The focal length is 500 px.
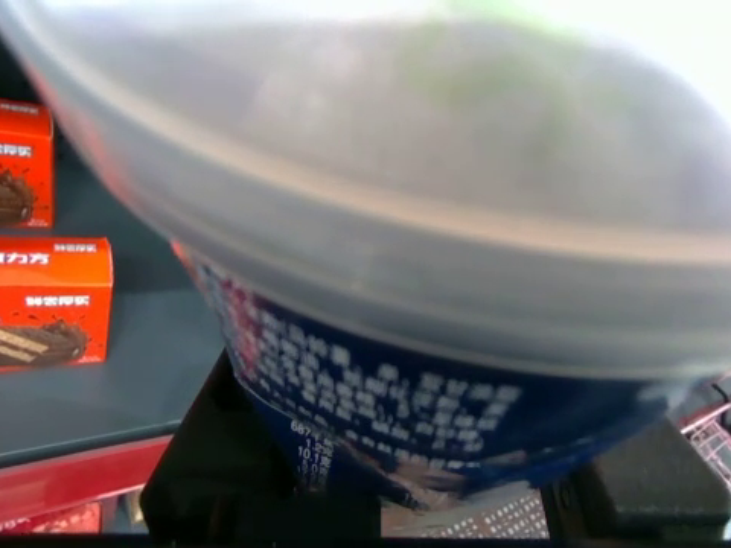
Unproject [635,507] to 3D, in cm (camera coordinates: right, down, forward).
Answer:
(3.6, 3.1, 6.7)

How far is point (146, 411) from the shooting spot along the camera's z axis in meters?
0.36

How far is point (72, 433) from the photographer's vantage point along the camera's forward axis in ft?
1.10

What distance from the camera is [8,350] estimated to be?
321 millimetres

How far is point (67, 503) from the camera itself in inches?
12.08

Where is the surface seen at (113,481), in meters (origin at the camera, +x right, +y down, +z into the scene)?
(-0.164, 0.134, 0.324)

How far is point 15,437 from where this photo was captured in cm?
32.0

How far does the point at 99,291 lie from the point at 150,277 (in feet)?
0.45

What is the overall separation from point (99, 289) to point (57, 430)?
0.11m

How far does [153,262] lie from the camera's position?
1.482 ft

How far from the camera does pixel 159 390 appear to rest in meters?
0.38

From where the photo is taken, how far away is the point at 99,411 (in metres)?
0.35

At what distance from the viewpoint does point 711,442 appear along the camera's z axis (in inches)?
71.60

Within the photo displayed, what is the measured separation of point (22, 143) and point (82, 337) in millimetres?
141

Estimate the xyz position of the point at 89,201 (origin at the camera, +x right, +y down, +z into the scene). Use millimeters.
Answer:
(-252, -66, 456)

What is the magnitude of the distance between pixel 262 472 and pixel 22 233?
0.42 m

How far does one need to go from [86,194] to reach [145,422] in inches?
8.97
